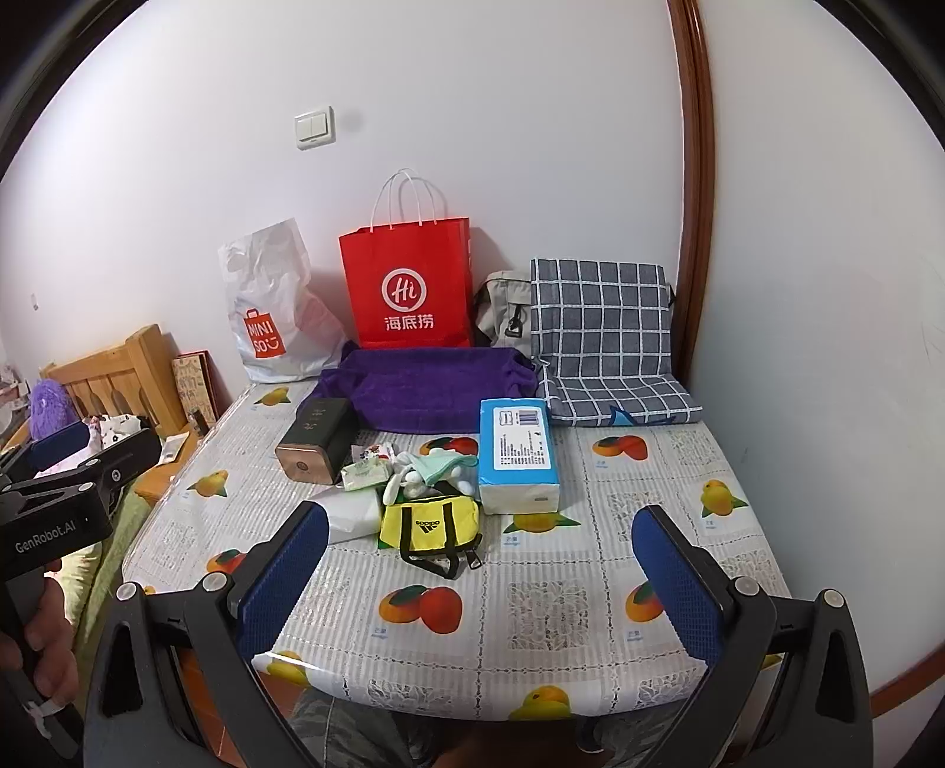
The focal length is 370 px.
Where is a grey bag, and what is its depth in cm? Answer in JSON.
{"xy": [503, 299], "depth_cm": 66.5}
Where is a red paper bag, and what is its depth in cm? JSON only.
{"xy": [408, 276], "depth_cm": 62.5}
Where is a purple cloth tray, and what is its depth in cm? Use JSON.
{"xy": [428, 390], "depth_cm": 63.4}
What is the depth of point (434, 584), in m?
0.340
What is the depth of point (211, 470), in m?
0.478
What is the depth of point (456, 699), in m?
0.240
